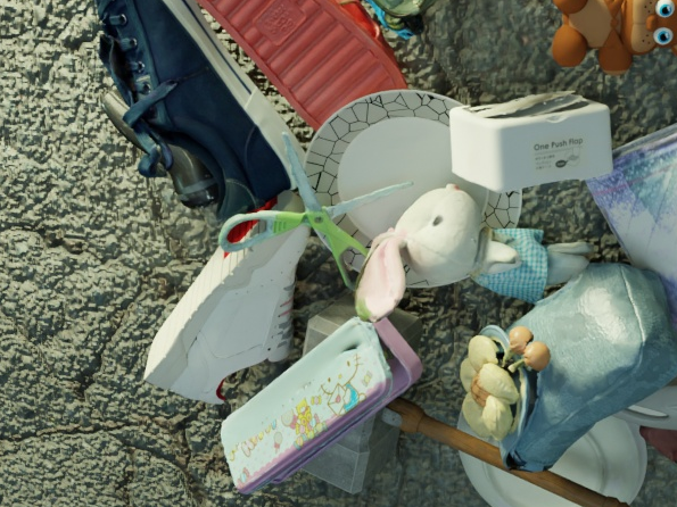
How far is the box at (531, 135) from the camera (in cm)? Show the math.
Opposite edges: (451, 155), (610, 129)
Physical size across the line of sight: about 12.5 cm
Size in the image = sqrt((610 - 451)^2 + (155 - 129)^2) = 161 px
Focal length: about 1040 px
Distance = focal length * physical size / size in the image = 1040 * 12.5 / 161 = 80.7 cm
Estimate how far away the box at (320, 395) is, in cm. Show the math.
Opposite edges: (229, 471), (402, 336)
Physical size across the line of sight: about 19.0 cm
Size in the image = sqrt((402 - 229)^2 + (471 - 336)^2) = 219 px
Distance = focal length * physical size / size in the image = 1040 * 19.0 / 219 = 90.2 cm
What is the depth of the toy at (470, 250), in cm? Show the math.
Opposite edges: (358, 277), (590, 248)
Physical size across the line of sight: about 19.3 cm
Size in the image = sqrt((590 - 358)^2 + (277 - 248)^2) = 234 px
Distance = focal length * physical size / size in the image = 1040 * 19.3 / 234 = 85.8 cm
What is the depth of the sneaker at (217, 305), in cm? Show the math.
Opposite edges: (221, 248), (221, 403)
Physical size across the line of sight: about 14.5 cm
Size in the image = 403 - 248 = 155 px
Distance = focal length * physical size / size in the image = 1040 * 14.5 / 155 = 97.3 cm
